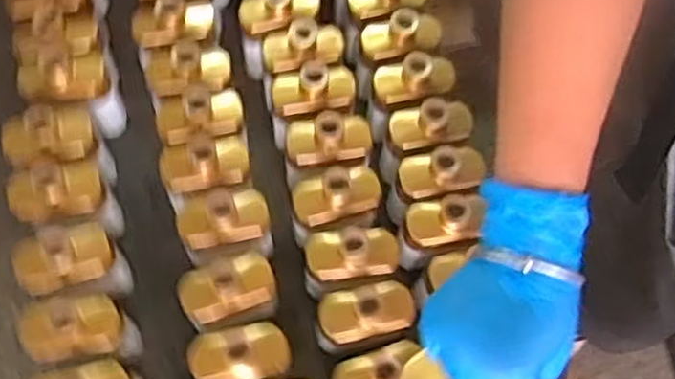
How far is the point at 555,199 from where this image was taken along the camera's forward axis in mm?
396

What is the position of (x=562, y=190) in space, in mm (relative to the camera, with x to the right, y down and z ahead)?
(121, 1, 394)

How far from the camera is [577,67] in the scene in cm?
39.4

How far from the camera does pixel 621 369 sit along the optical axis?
1120 millimetres

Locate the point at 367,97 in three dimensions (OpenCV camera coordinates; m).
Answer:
(0.044, -0.135, 1.074)

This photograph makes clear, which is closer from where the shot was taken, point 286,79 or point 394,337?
point 394,337

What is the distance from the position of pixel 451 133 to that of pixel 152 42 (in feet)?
1.41

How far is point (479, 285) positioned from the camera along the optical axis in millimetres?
420

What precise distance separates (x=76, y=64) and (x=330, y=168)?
15.00 inches

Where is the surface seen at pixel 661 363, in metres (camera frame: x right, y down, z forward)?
(0.495, 0.265, 1.121)

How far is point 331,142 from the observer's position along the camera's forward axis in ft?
3.06

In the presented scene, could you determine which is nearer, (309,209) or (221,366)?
(221,366)

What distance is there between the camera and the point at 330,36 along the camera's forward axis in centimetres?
102.3

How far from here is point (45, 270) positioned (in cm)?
88.3

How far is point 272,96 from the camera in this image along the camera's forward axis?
1.02m

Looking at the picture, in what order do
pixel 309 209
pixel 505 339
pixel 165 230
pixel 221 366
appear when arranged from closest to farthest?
1. pixel 505 339
2. pixel 221 366
3. pixel 309 209
4. pixel 165 230

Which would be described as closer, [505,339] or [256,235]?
[505,339]

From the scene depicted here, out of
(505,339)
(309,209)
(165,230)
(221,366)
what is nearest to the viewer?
(505,339)

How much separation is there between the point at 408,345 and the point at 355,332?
65mm

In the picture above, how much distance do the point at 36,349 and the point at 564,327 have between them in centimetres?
63.0

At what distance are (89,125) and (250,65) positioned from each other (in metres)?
0.26

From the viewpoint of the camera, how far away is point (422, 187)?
946 mm

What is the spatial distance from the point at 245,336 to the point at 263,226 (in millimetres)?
140
